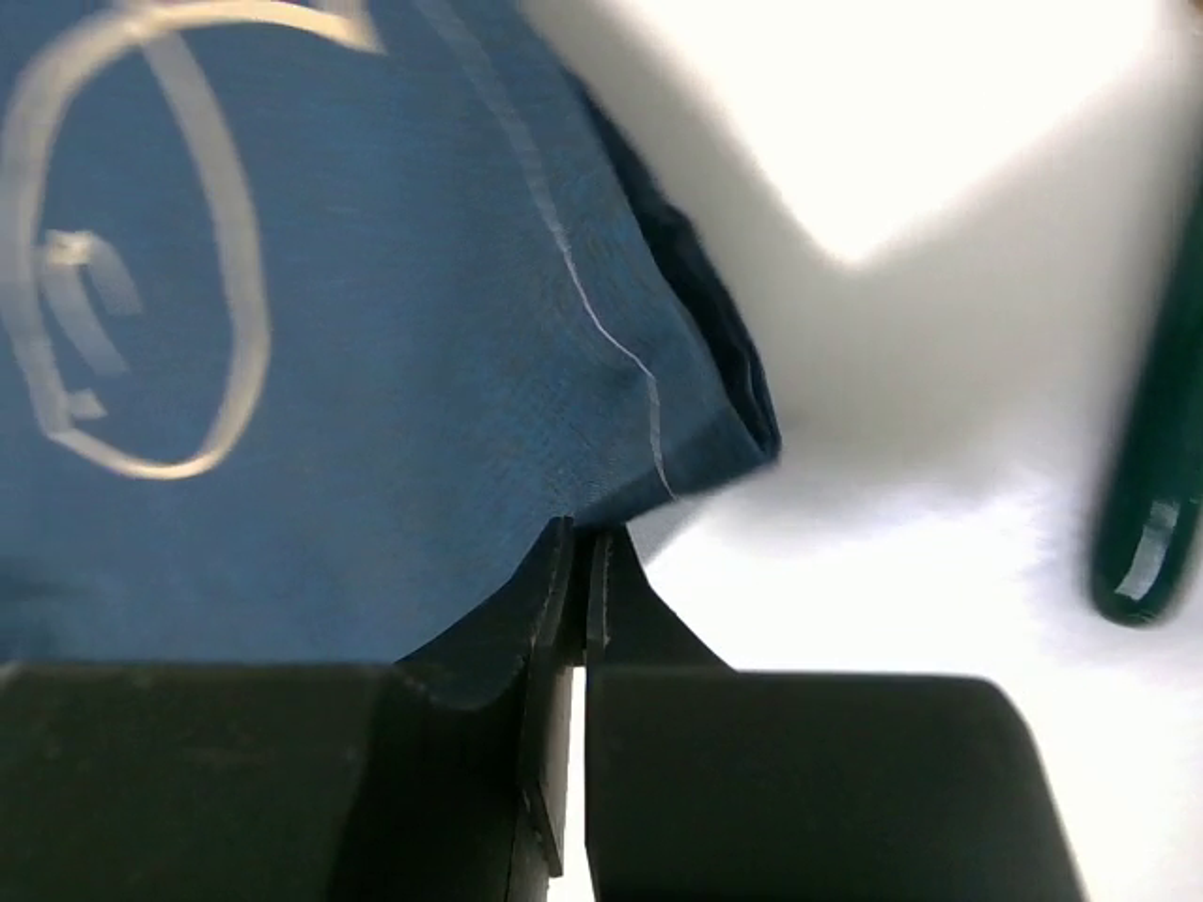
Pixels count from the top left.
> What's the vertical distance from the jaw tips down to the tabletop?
0.028 m
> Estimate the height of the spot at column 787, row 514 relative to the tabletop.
0.000 m
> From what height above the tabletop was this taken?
0.140 m
